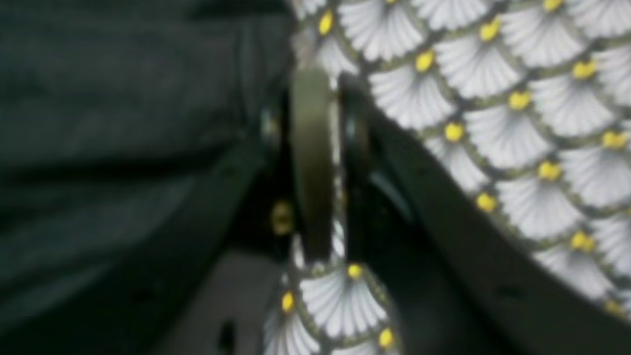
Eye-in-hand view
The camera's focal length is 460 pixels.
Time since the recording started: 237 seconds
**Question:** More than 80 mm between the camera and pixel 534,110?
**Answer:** Yes

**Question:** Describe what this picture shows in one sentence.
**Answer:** A blurry dark gripper is seen close up over a dark, creased cloth on the left and a white, fan-patterned surface with yellow dots on the right.

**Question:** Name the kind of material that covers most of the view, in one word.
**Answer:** Fabric

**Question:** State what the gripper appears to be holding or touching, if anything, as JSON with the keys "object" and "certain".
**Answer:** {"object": "dark cloth", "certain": false}

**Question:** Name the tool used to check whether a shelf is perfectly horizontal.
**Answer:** A spirit level

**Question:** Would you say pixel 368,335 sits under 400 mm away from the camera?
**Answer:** Yes

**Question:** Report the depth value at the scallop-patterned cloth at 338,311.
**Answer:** Approximately 176 mm

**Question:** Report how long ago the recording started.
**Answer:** 237 seconds

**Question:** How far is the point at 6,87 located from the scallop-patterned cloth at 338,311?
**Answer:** Approximately 146 mm

